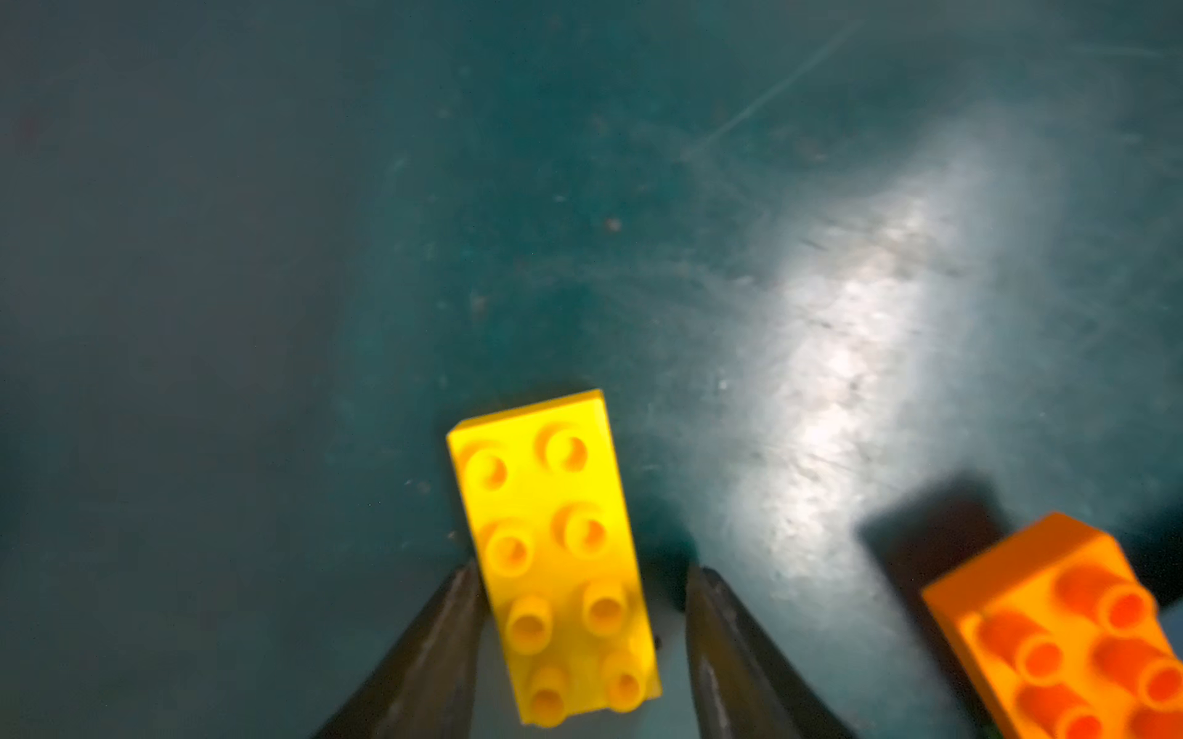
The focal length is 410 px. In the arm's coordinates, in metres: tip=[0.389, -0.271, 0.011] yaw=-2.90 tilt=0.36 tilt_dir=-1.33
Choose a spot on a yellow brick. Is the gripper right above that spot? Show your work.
Yellow brick: pixel (553, 557)
Spot straight below the gripper: (588, 595)
Offset right in the picture ~ -0.008 m
Offset up in the picture ~ 0.015 m
Picture right, in the arm's axes = (cos(yaw), sin(yaw)) = (cos(-2.90), sin(-2.90)) = (-0.971, -0.239)
Picture up, in the arm's axes = (-sin(yaw), cos(yaw)) = (0.239, -0.971)
Move = offset right * picture right + offset up * picture up = -0.008 * (-0.971, -0.239) + 0.015 * (0.239, -0.971) = (0.011, -0.013) m
New position = tip + move = (0.389, -0.271) + (0.011, -0.013) = (0.400, -0.284) m
Length of the move = sqrt(0.011**2 + (-0.013)**2) = 0.017 m
Lined up (within 0.02 m)? 0.017 < 0.02, so yes
